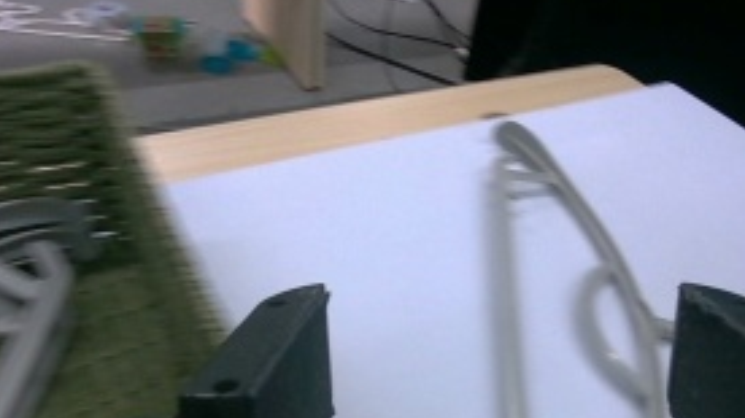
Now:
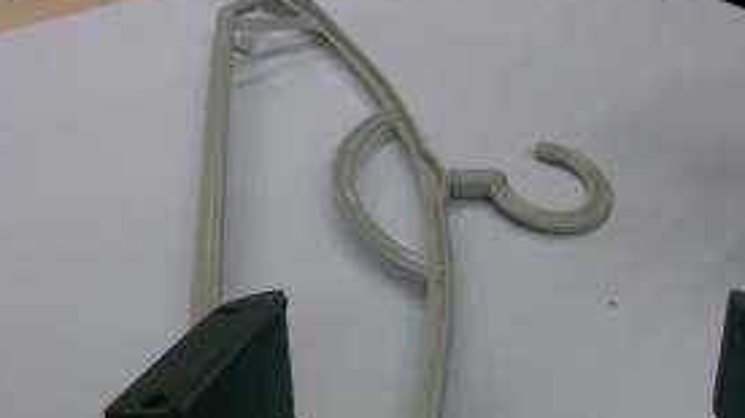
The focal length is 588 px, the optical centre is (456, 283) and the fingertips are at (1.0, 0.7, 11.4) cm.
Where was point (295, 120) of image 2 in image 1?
[544, 254]
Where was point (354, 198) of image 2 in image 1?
[593, 323]
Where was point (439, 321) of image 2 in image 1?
out of view
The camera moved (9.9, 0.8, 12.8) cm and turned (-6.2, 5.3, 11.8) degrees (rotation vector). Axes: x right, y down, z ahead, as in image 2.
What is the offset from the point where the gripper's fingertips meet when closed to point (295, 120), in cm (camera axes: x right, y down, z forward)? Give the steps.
Match in image 1: (544, 254)
Lens distortion: small
With the camera's turn undone = (544, 254) rotated by (6.2, -5.3, -11.8) degrees = (476, 179)
Shift in x = 476 - 295 = 181 px
Pixels from centre = 476 - 456 = 20 px
Depth = (focal length * move right - pixels from centre * move ahead) / shift = (588 * 9.9 - 20 * 12.8) / 181 = (5821.2 - 256) / 181 = 5565.2 / 181 = 30.7 cm
Right of the camera = (x - centre x) * depth / focal length = (295 - 456) * 30.7 / 588 = -8.4 cm
Down from the camera = (y - centre y) * depth / focal length = (120 - 283) * 30.7 / 588 = -8.5 cm
From the fingertips = (right, down, depth) - fingertips = (-8.4, -8.5, 30.7) - (1.0, 0.7, 11.4) = (-9.4, -9.2, 19.3) cm
Would closing now pinch that exact spot? no
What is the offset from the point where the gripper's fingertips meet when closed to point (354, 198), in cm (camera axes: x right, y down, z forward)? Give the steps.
Match in image 1: (593, 323)
Lens distortion: small
With the camera's turn undone = (593, 323) rotated by (6.2, -5.3, -11.8) degrees = (536, 237)
Shift in x = 536 - 354 = 182 px
Pixels from centre = 536 - 456 = 80 px
Depth = (focal length * move right - pixels from centre * move ahead) / shift = (588 * 9.9 - 80 * 12.8) / 182 = (5821.2 - 1024) / 182 = 4797.2 / 182 = 26.4 cm
Right of the camera = (x - centre x) * depth / focal length = (354 - 456) * 26.4 / 588 = -4.6 cm
Down from the camera = (y - centre y) * depth / focal length = (198 - 283) * 26.4 / 588 = -3.8 cm
From the fingertips = (right, down, depth) - fingertips = (-4.6, -3.8, 26.4) - (1.0, 0.7, 11.4) = (-5.6, -4.5, 15.0) cm
Would closing now pinch that exact spot? no
